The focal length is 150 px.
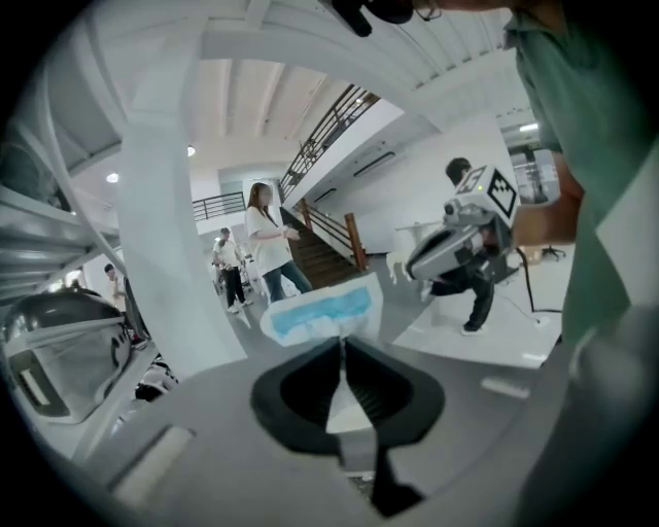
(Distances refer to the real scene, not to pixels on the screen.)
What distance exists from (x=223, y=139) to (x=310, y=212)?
500.3 centimetres

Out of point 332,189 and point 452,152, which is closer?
point 452,152

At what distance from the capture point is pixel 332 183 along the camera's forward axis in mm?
4422

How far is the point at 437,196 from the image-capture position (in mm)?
2686

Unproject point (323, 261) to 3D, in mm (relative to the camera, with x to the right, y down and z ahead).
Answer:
(-282, -4, 3505)

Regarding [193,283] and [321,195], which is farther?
[321,195]

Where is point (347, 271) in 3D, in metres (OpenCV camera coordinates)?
(0.247, 0.200, 3.376)

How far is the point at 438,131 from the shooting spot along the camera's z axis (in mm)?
2106

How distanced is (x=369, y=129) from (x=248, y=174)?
6.151 m

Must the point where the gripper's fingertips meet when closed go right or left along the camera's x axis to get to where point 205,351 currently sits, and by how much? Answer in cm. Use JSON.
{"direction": "left", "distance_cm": 41.4}

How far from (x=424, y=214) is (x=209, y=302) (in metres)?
3.708

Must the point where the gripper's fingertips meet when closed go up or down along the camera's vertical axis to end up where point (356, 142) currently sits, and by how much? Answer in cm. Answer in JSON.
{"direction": "up", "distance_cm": 212.0}

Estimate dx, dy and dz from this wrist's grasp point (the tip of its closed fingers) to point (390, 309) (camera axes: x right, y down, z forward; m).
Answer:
(0.603, 0.478, 1.538)

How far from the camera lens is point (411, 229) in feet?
10.028

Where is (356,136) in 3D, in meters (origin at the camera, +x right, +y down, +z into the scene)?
(0.349, -2.153, 2.212)

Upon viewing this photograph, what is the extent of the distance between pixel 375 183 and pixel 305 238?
2374mm

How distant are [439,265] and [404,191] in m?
3.739

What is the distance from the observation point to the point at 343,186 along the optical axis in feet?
15.121

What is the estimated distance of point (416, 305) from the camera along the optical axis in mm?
1562

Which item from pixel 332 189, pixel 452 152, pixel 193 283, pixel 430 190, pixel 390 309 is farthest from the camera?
pixel 332 189

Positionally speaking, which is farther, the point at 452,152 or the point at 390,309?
the point at 452,152

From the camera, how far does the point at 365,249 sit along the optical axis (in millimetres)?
4880

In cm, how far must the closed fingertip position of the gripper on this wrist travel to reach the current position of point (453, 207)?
22.6

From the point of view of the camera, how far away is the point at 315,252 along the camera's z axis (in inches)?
147.05

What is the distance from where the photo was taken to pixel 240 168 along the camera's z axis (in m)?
5.200

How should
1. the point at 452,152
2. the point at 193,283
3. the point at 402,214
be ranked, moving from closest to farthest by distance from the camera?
the point at 193,283, the point at 452,152, the point at 402,214

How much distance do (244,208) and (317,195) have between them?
2.955m
